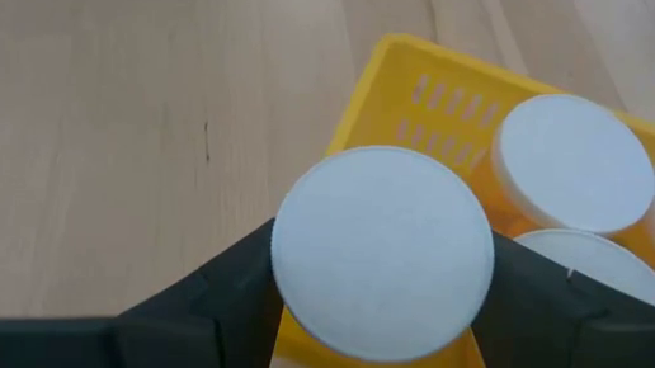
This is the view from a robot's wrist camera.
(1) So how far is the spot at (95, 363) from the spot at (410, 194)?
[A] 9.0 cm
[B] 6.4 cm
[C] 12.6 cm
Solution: [B] 6.4 cm
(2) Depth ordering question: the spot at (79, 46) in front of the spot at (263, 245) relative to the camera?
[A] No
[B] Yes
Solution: [A] No
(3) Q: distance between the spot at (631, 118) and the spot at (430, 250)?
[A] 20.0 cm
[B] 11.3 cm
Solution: [B] 11.3 cm
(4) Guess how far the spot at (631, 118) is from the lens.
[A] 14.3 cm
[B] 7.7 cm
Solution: [A] 14.3 cm
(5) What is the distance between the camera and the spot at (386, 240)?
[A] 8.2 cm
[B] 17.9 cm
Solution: [A] 8.2 cm
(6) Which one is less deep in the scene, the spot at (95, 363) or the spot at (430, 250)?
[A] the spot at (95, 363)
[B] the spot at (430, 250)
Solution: [A] the spot at (95, 363)
